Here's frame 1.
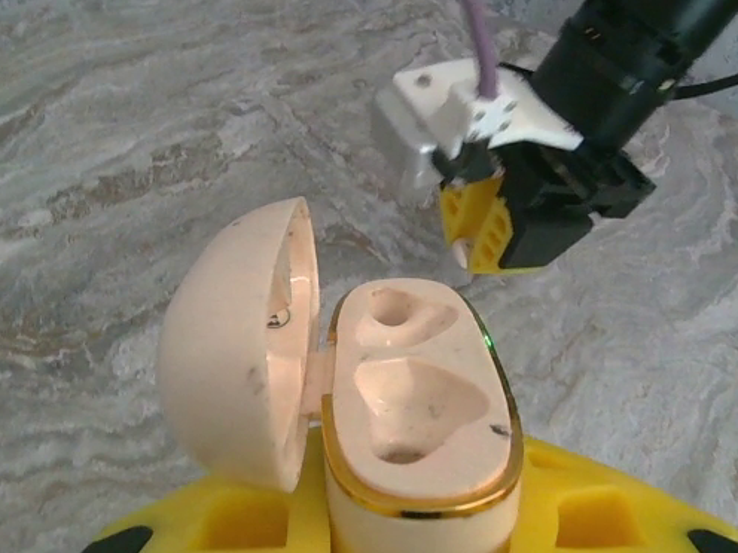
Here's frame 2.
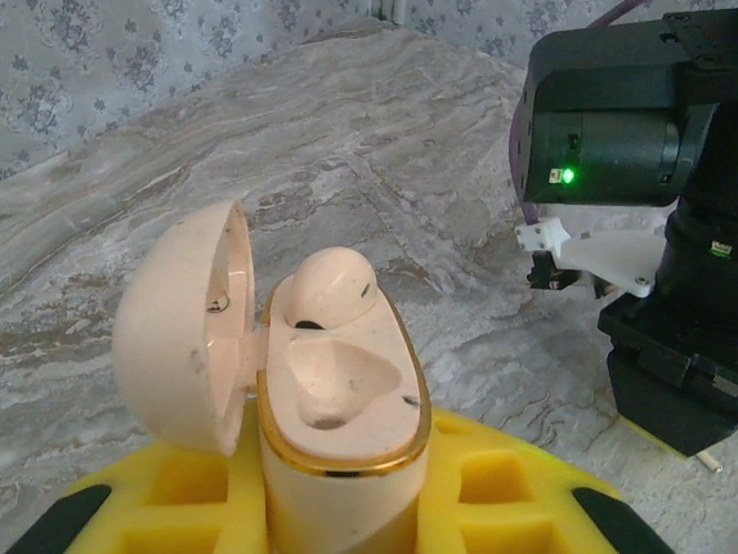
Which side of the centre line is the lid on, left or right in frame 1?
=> left
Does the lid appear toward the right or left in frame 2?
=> left
